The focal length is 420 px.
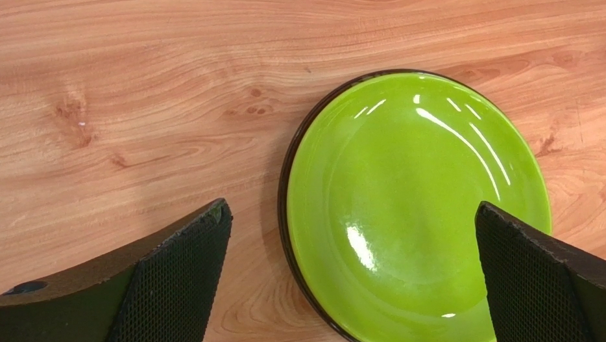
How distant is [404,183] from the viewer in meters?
0.234

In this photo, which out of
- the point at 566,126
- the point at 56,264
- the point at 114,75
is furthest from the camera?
the point at 566,126

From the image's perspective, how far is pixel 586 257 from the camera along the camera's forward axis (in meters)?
0.089

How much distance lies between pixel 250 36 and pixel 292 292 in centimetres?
14.6

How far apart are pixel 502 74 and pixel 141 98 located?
0.227 metres

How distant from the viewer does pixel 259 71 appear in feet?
0.801

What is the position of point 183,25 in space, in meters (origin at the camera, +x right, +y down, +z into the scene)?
(-0.066, -0.082, 0.243)

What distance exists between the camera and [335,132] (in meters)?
0.223

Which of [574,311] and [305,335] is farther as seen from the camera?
[305,335]

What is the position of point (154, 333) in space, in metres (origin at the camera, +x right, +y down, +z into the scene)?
(-0.032, 0.036, 0.099)

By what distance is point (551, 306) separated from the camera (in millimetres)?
86

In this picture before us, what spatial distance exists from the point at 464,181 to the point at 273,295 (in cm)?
12.6

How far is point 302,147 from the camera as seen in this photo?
212 mm

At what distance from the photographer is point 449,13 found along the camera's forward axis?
0.278 meters

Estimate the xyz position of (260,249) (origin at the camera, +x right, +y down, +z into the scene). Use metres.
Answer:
(-0.021, 0.040, 0.222)

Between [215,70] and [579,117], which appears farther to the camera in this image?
[579,117]

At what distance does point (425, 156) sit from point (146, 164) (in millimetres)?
151

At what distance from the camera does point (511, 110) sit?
269 millimetres

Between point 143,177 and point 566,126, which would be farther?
point 566,126

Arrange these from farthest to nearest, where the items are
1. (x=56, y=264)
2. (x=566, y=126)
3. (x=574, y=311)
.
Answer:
(x=566, y=126) > (x=56, y=264) > (x=574, y=311)

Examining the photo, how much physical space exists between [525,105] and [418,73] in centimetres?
9.6

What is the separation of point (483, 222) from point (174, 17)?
199 millimetres

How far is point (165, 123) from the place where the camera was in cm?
22.9
